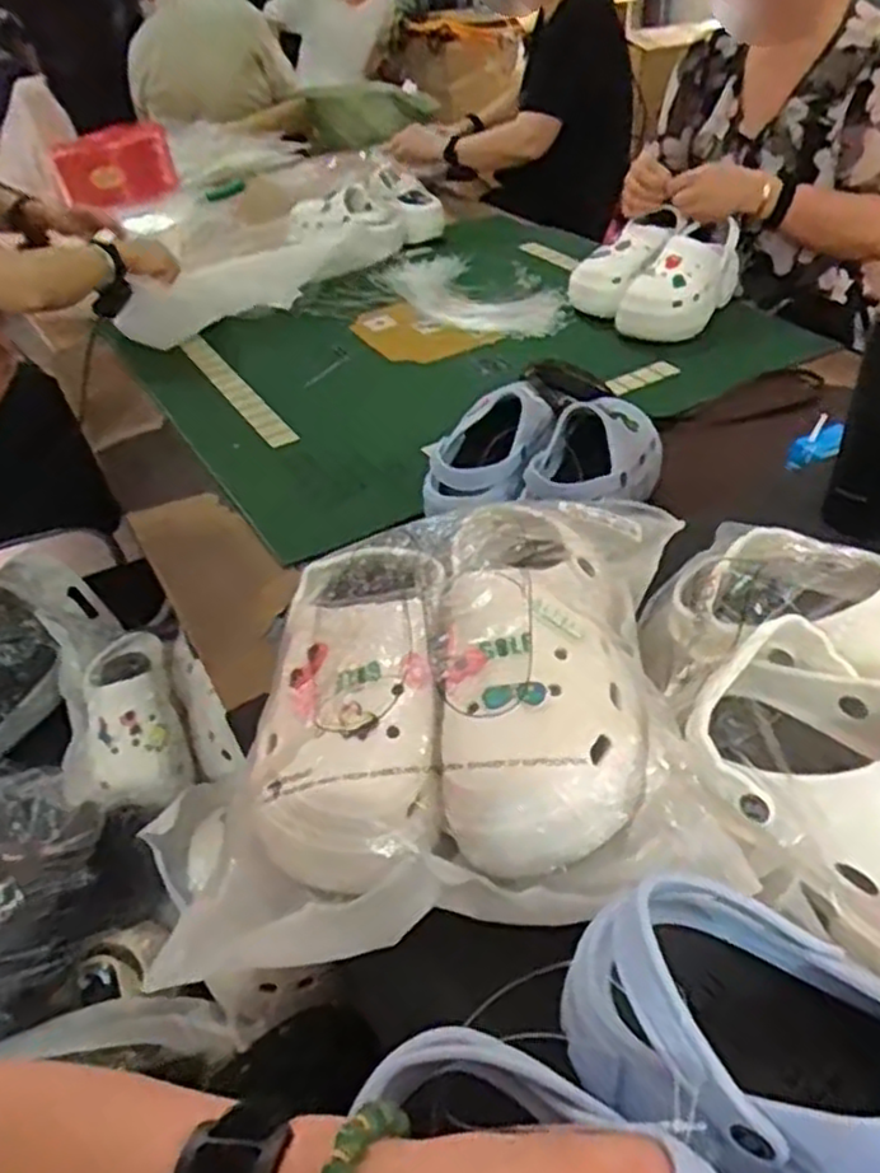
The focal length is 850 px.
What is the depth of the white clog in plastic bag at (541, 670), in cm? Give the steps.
Opposite edges: (529, 505), (546, 875)
Actual span ≈ 21.6 cm
Apparent span = √((546 − 529)² + (875 − 505)²) = 370 px
Distance from the camera = focal length × actual span / apparent span = 850 × 21.6 / 370 = 49.6 cm
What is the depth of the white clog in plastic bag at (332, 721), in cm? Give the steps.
Opposite edges: (350, 550), (348, 897)
Actual span ≈ 20.3 cm
Apparent span = √((350 − 348)² + (897 − 550)²) = 347 px
Distance from the camera = focal length × actual span / apparent span = 850 × 20.3 / 347 = 49.7 cm
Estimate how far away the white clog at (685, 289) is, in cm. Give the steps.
Opposite edges: (735, 220), (629, 338)
Actual span ≈ 23.8 cm
Apparent span = √((735 − 629)² + (338 − 220)²) = 159 px
Distance from the camera = focal length × actual span / apparent span = 850 × 23.8 / 159 = 127.2 cm
